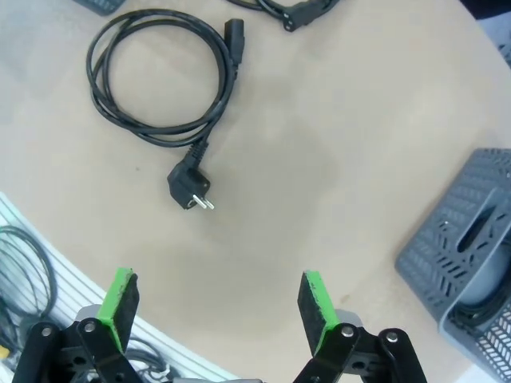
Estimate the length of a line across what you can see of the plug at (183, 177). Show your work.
Actual size ~ 3.7 cm
Edge pixels: (167, 179), (203, 175)
Apparent size = sqrt((203 - 167)**2 + (179 - 175)**2) = 36 px
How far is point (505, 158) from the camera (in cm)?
23.1
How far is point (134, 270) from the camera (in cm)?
32.1
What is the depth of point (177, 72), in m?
0.273
